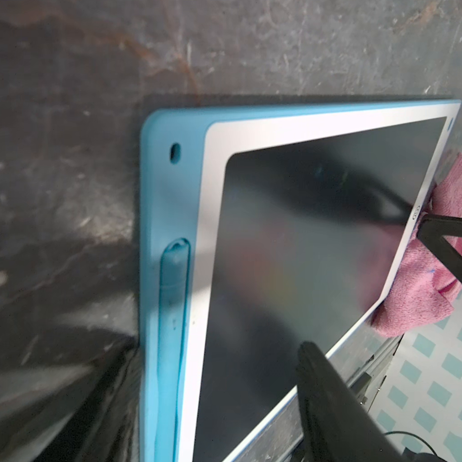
Question: gripper to the pink cloth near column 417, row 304: go left or go right?
Answer: right

Question: left/right + up/down from the tool axis to the tablet near column 282, row 196
(in meters) Leave out the unit. Use signs: + is left and up.
Answer: (-0.025, 0.036)

Question: If the hand keeps moving straight where it points, how far until the fingertips are level with the pink cloth in meters? Leave out the unit.
Answer: 0.161

Question: How far does the arm still need to advance before the fingertips are even with the tablet near column 282, row 196 in meters? Leave out the unit.
Answer: 0.038

